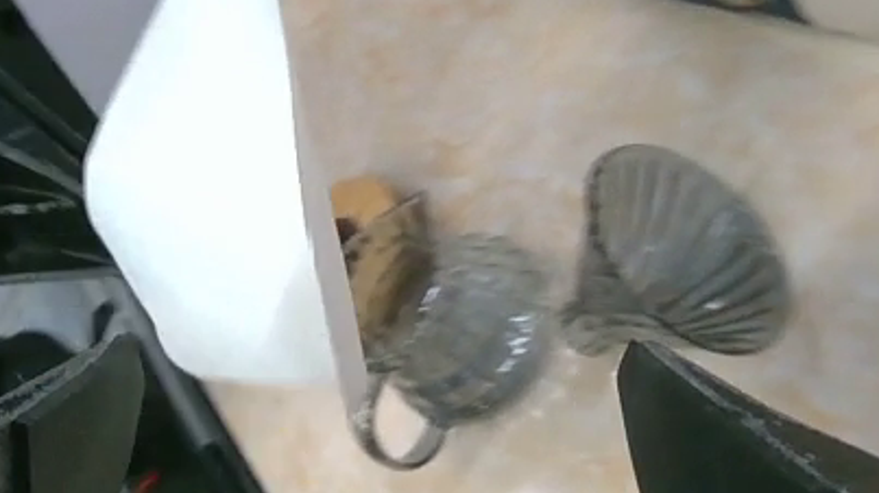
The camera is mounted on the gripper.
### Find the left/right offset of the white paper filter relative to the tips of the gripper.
Approximately 3.8cm left.

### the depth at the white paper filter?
Looks like 18.5cm.

